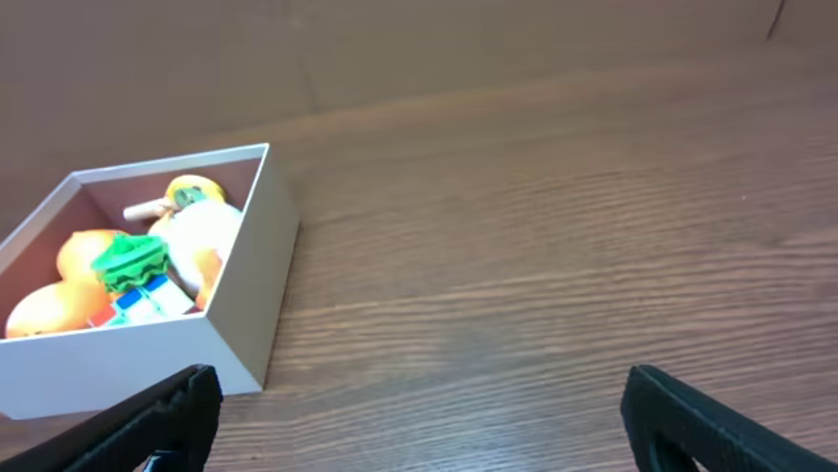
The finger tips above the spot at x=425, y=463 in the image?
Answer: Yes.
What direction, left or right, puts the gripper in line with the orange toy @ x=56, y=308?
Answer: Hmm, left.
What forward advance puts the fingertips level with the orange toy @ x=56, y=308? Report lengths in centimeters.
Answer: 16.9 centimeters forward.
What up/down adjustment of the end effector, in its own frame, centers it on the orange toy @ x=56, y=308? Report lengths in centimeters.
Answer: The gripper should go 9.6 centimeters down.
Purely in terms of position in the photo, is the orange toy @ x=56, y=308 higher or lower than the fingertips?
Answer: In the photo, the orange toy @ x=56, y=308 appears higher than the fingertips.
